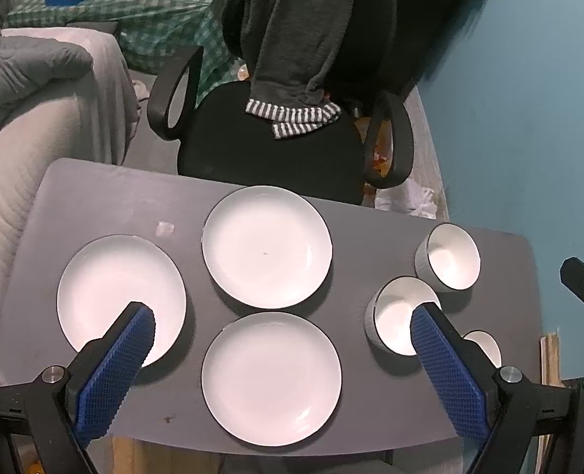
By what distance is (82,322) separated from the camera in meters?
0.37

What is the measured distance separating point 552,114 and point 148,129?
140.3 centimetres

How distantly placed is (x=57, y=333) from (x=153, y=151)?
1.02 metres

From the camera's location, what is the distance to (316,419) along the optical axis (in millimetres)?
390

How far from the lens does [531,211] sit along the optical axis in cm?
59.5

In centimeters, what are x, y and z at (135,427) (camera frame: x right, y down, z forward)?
(-20.7, 26.3, 36.4)

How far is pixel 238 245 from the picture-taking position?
0.48 m

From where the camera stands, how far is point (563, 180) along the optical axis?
1.645 feet

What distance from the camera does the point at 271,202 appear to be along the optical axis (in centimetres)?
48.7

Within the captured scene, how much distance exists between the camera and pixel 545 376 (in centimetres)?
48.1

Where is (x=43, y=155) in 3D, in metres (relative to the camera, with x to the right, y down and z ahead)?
(-0.673, -0.208, 0.703)

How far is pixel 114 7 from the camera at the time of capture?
1.02 meters

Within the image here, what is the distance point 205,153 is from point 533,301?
0.85m

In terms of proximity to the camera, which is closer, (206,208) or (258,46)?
(206,208)

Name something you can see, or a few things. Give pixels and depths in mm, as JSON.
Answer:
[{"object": "small grey table", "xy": [110, 198], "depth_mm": 475}]

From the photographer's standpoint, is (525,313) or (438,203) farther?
(438,203)

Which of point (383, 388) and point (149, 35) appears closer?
point (383, 388)

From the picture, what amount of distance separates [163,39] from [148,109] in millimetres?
874
